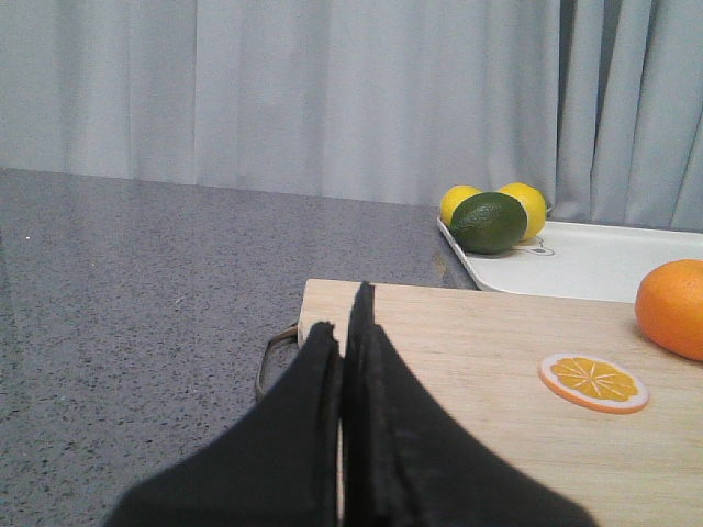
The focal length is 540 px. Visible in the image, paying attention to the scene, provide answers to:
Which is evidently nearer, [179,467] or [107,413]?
[179,467]

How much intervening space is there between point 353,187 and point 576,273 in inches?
13.72

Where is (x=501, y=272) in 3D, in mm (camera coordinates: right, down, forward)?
(144, 33, 521)

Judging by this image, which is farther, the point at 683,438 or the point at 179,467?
the point at 683,438

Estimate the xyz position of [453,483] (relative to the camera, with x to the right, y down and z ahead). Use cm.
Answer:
(1.2, 2.8, 6.2)

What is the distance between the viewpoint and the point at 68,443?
0.246m

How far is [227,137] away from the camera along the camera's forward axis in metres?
0.754

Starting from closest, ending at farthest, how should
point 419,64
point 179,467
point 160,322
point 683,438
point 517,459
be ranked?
point 179,467
point 517,459
point 683,438
point 160,322
point 419,64

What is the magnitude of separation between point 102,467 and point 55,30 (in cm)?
66.5

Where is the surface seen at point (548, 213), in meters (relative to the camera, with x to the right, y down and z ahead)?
(0.291, -0.038, 0.802)

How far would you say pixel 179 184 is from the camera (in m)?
0.779

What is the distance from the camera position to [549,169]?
2.507 ft

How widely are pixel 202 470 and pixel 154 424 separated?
0.739 ft

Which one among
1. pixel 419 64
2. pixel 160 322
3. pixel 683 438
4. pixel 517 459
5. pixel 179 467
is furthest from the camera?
pixel 419 64

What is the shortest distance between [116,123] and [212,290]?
43.4 centimetres

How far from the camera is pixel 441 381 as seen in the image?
296mm

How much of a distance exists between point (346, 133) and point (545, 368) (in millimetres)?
513

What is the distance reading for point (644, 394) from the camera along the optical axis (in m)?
0.298

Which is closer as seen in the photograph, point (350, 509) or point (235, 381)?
point (350, 509)

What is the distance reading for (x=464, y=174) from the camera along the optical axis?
785 mm

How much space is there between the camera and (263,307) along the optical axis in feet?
1.324

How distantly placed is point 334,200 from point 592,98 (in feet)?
1.258

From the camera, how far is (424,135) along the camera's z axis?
762 millimetres
